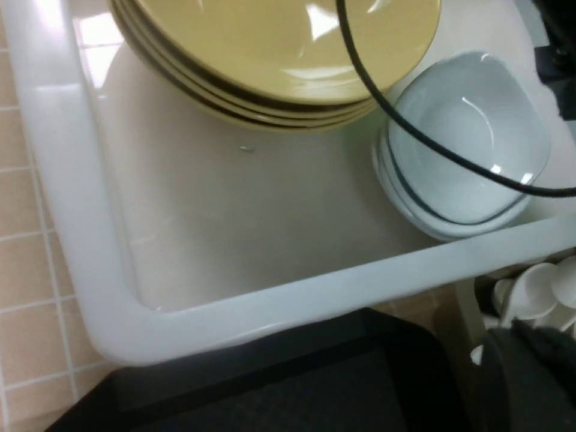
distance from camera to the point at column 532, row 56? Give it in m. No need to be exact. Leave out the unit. 0.58
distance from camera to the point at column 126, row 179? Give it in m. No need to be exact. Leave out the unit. 0.40
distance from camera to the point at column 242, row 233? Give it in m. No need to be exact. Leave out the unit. 0.41
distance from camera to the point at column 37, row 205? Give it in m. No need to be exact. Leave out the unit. 0.38
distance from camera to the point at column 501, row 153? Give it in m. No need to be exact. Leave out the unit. 0.45
